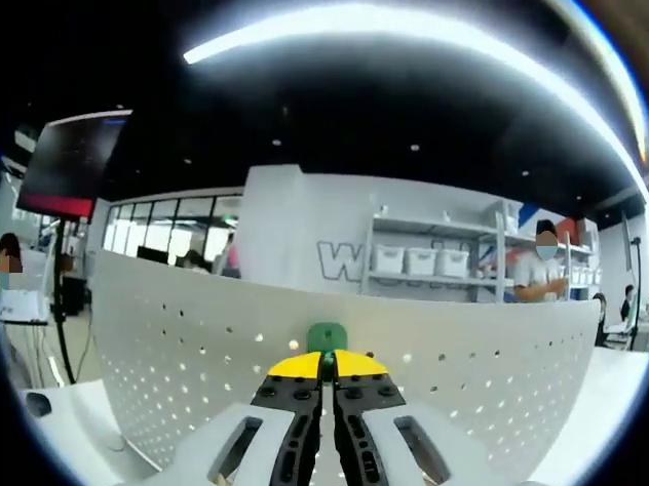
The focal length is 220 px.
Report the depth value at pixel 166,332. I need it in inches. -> It's roughly 5.9 in from the lens.
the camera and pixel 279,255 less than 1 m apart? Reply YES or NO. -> NO
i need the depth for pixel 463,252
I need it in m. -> It's 1.824 m away.
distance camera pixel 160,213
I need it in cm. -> Pixel 160,213 sits about 382.1 cm away.
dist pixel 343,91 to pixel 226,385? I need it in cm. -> roughly 218.3 cm
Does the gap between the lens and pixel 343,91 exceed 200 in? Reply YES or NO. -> NO
